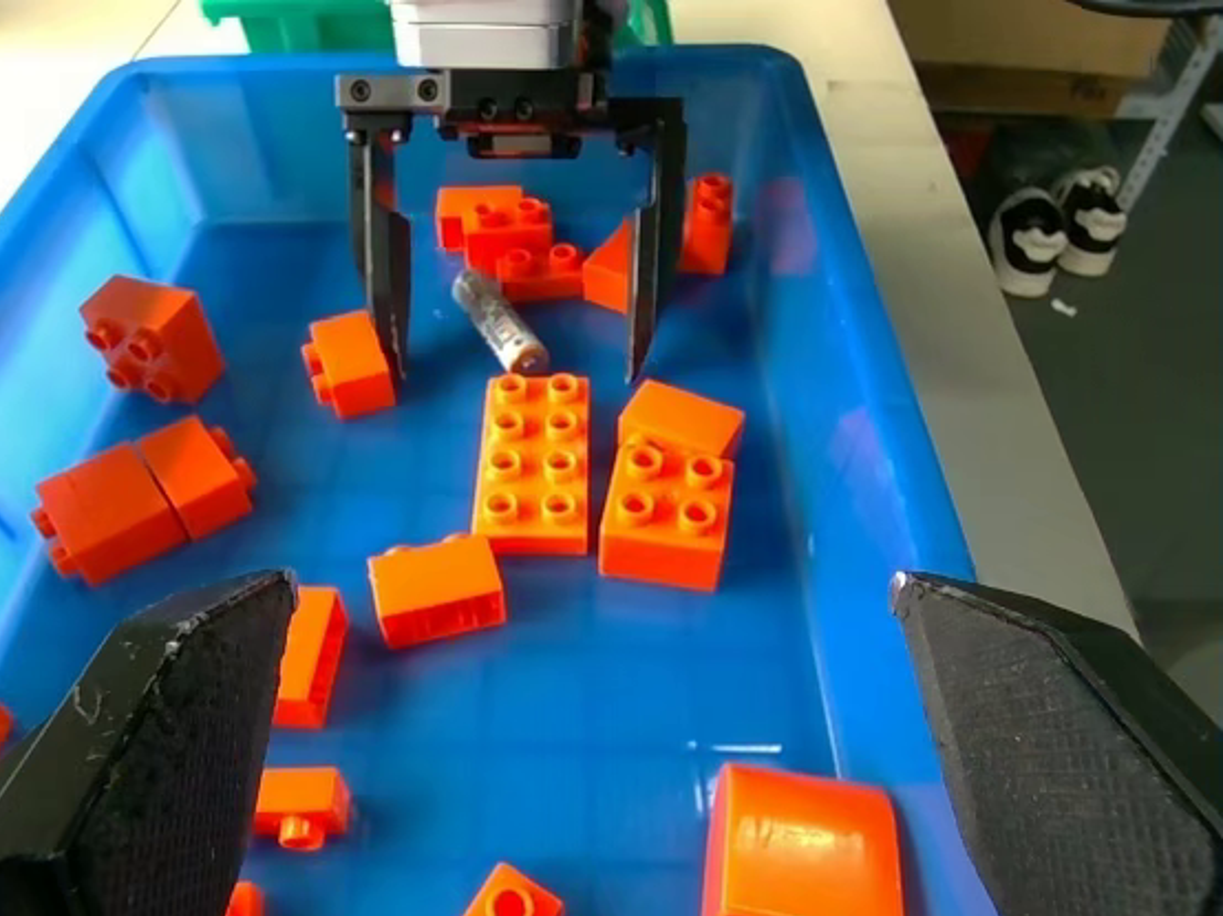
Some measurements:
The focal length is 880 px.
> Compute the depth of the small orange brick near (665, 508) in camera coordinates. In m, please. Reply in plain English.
The distance between the lens and the small orange brick near (665, 508) is 0.212m.
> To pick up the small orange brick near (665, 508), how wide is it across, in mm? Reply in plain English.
The physical width of the small orange brick near (665, 508) comes out to 29mm.
